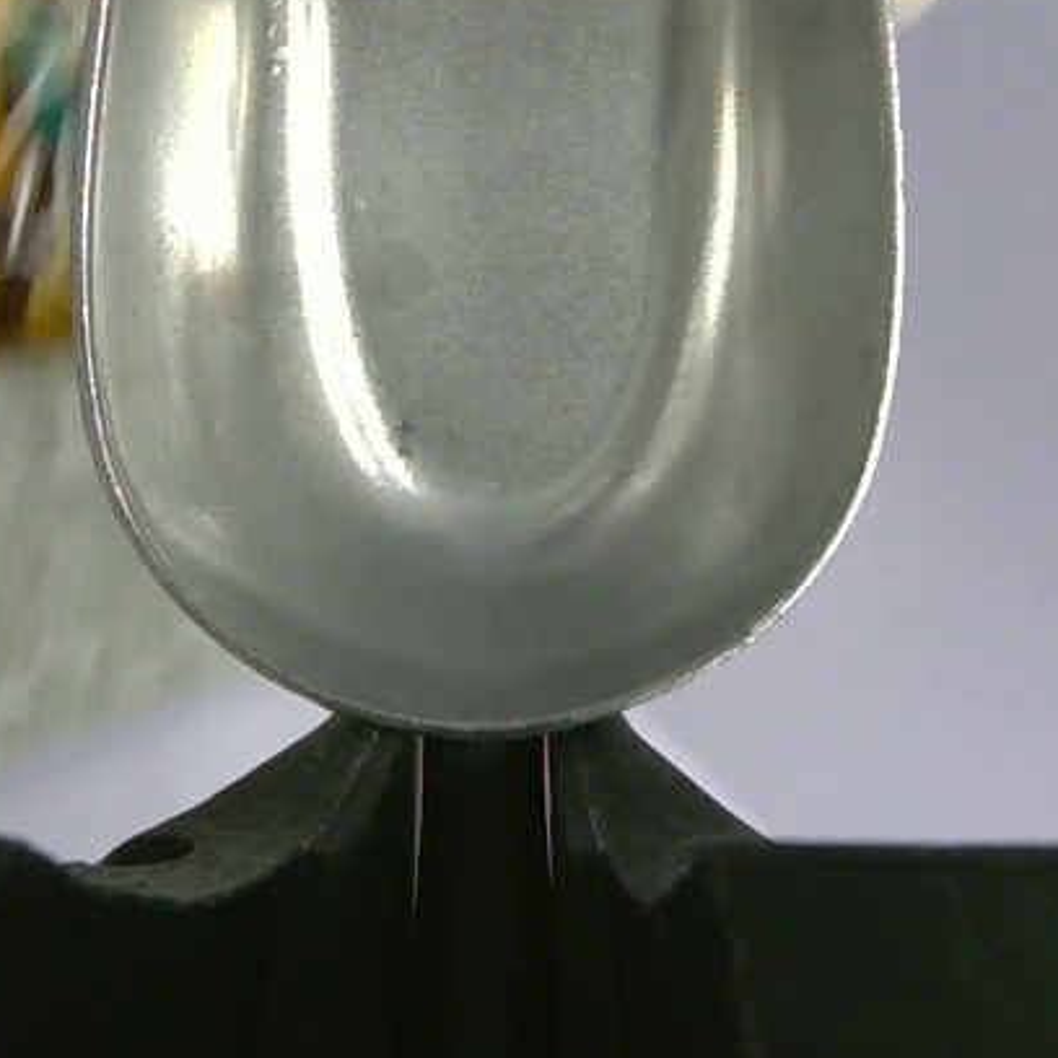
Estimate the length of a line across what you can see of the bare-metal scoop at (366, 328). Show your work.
Real size ~ 8.3 cm
Opposite edges: (79, 328), (893, 328)
Size in pixels = 893 - 79 = 814 px
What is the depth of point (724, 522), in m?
0.116
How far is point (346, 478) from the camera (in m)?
0.121
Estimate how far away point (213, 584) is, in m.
0.106
